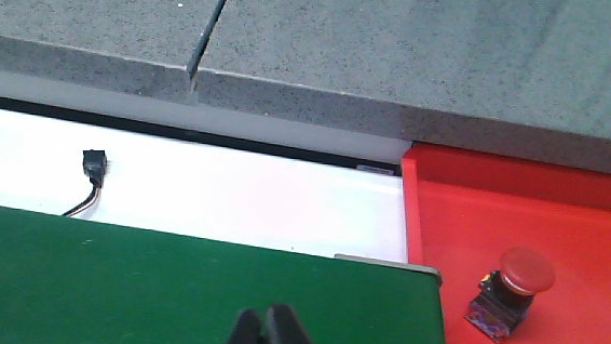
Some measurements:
Query: Compared to 0.024 m, is the red button wider? Reply YES or NO.
Result: YES
Query: need distance the red tray near (475, 204) to the red button near (528, 275)
Answer in a sentence.
Result: The red tray near (475, 204) and the red button near (528, 275) sit about 0.160 m from each other.
Query: Out of the red button and the red tray, which one is the farther away? Answer in a sentence.
Result: Of the two, the red button and the red tray, the farther is the red tray.
